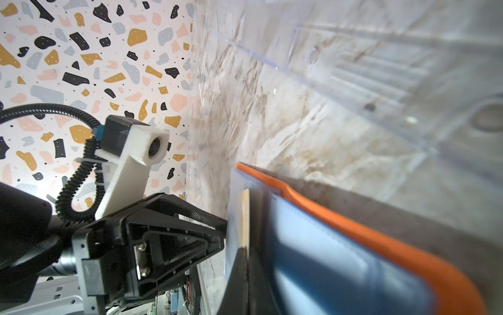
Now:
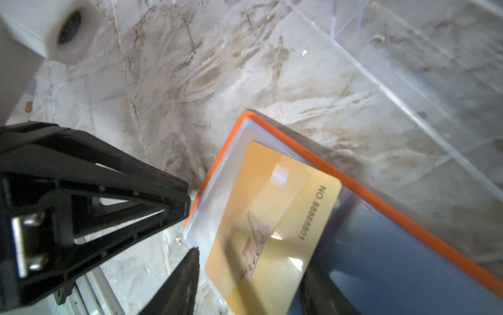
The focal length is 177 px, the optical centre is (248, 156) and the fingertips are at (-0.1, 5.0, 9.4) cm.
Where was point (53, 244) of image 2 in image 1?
[152, 262]
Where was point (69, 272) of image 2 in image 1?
[158, 280]
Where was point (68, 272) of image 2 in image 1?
[157, 281]
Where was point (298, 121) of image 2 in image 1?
[279, 153]
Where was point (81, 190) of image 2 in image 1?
[159, 231]
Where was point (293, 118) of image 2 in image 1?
[276, 151]
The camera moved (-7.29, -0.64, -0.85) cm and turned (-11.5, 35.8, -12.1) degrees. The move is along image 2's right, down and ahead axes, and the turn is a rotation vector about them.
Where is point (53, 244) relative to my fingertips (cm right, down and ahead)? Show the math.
In image 1: (152, 262)
Lens distortion: small
With the camera's turn undone = (152, 262) rotated by (11.5, -35.8, 12.1) degrees = (-123, 239)
Shift in x = -123 - 53 = -176 px
Pixels from centre = -123 - 248 = -371 px
Depth = (focal length · move right - pixels from centre · move ahead) / shift = (177 · (-7.29) - (-371) · (-0.85)) / (-176) = (-1290.33 - 315.35) / (-176) = -1605.68 / (-176) = 9.1 cm
Right of the camera ≈ -10.1 cm
Down from the camera ≈ 4.3 cm
Offset = (right, down, depth) - fingertips = (-10.1, 4.3, 9.1) - (-0.1, 5.0, 9.4) = (-10.0, -0.7, -0.3) cm
Would the fingertips close on that exact spot? no
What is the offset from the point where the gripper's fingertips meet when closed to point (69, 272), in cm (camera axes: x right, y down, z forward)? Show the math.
In image 1: (158, 280)
Lens distortion: small
With the camera's turn undone = (158, 280) rotated by (11.5, -35.8, 12.1) degrees = (-102, 265)
Shift in x = -102 - 69 = -171 px
Pixels from centre = -102 - 248 = -350 px
Depth = (focal length · move right - pixels from centre · move ahead) / shift = (177 · (-7.29) - (-350) · (-0.85)) / (-171) = (-1290.33 - 297.5) / (-171) = -1587.83 / (-171) = 9.3 cm
Right of the camera ≈ -9.5 cm
Down from the camera ≈ 5.7 cm
Offset = (right, down, depth) - fingertips = (-9.5, 5.7, 9.3) - (-0.1, 5.0, 9.4) = (-9.4, 0.7, -0.1) cm
Would the fingertips close on that exact spot? no
